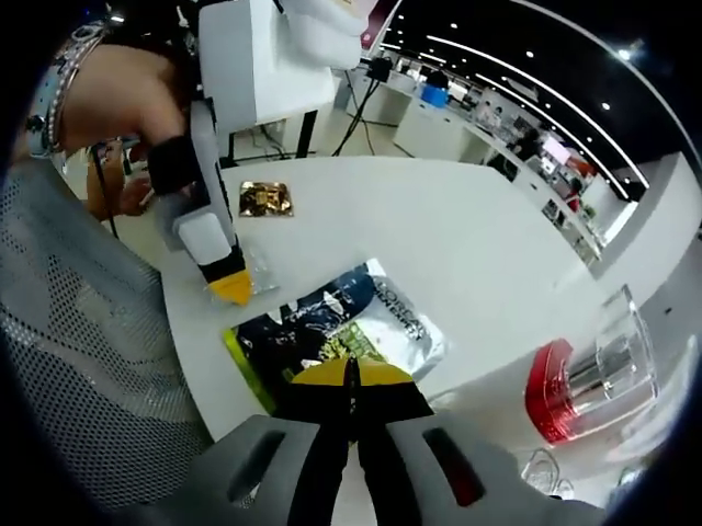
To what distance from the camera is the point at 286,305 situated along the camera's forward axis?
17.8 centimetres

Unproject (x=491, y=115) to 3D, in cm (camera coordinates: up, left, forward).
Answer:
(335.9, -326.0, 396.5)

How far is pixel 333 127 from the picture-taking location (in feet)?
8.547

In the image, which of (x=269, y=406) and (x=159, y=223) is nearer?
(x=159, y=223)

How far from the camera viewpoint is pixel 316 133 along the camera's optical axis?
1.814 metres

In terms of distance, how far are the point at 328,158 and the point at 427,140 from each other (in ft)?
8.350

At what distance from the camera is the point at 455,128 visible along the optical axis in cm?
209.9

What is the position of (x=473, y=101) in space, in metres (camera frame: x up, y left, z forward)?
(3.775, -2.883, 4.073)

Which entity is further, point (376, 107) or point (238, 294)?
point (376, 107)

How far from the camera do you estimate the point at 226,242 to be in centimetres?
10.1

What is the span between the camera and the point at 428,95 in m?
2.241

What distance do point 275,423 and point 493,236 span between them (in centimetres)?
44.3

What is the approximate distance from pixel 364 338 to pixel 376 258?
3.75 inches

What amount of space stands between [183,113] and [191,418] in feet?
0.571

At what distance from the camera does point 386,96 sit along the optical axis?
283.0 cm

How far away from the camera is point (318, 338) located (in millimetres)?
167

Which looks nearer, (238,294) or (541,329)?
(238,294)
